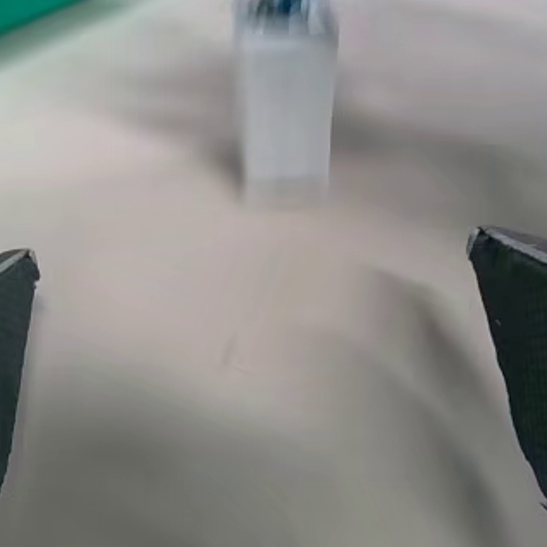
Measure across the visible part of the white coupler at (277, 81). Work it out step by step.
True size ≈ 1.8 cm
Endpoints: (236, 81), (334, 81)
Size in the image = 334 - 236 = 98 px
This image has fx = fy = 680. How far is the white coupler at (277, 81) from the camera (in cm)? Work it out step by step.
Distance = focal length · true size / size in the image = 680 · 1.8 / 98 = 12.5 cm
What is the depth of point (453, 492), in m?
0.092
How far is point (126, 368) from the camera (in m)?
0.105
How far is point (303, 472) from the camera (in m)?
0.095
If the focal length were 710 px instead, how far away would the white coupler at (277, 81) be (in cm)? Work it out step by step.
Distance = focal length · true size / size in the image = 710 · 1.8 / 98 = 13.0 cm
